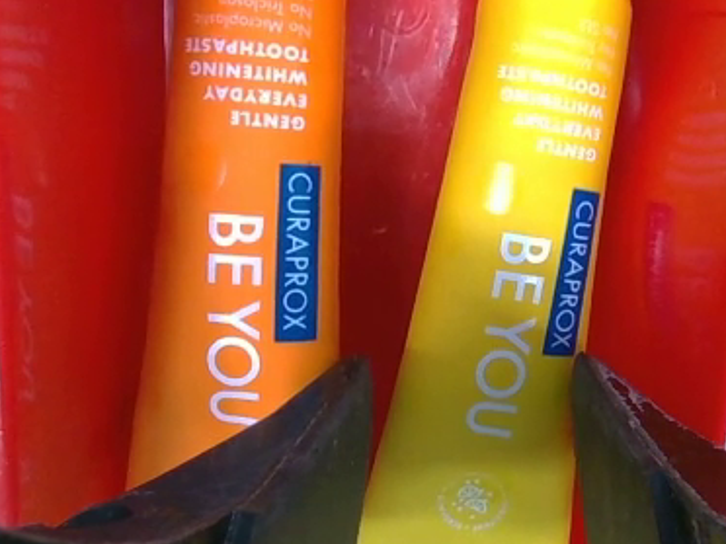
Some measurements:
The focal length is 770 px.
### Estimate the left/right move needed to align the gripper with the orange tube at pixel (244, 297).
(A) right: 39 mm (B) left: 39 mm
B

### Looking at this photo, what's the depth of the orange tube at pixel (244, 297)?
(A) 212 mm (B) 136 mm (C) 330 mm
B

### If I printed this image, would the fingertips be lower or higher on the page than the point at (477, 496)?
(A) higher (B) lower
A

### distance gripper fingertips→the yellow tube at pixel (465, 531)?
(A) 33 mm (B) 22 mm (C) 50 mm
A

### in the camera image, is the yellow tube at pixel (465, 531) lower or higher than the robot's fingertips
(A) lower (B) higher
A

